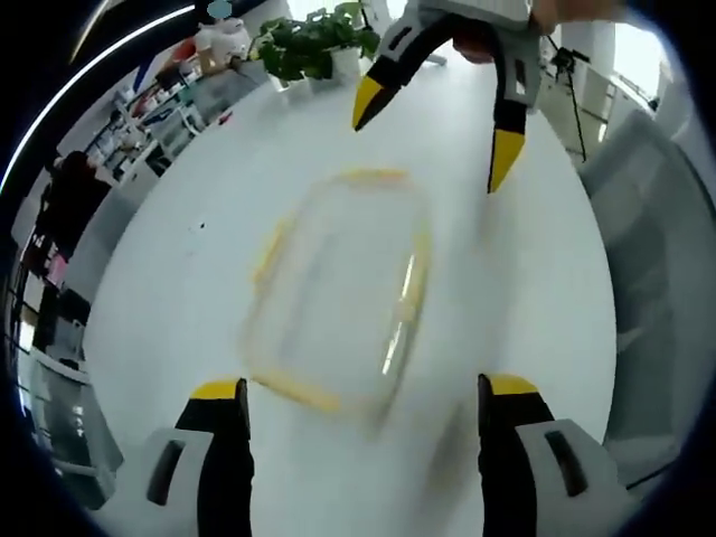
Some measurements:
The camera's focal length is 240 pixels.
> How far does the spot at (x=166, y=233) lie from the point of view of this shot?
It's 372mm away.
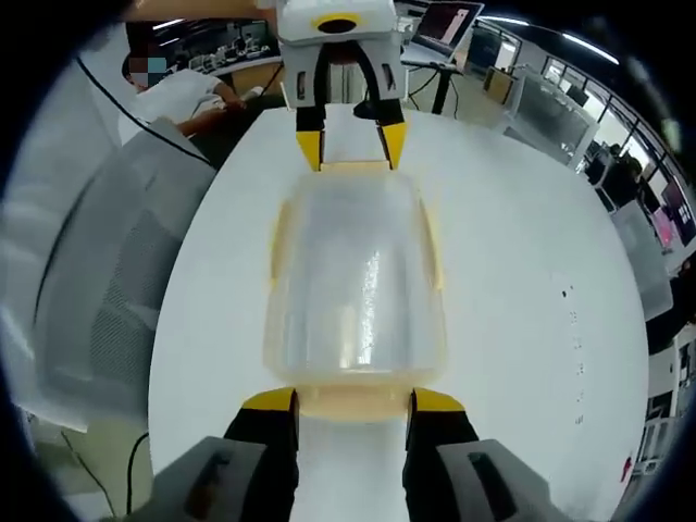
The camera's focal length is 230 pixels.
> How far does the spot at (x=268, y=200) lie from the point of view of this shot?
It's 303mm away.
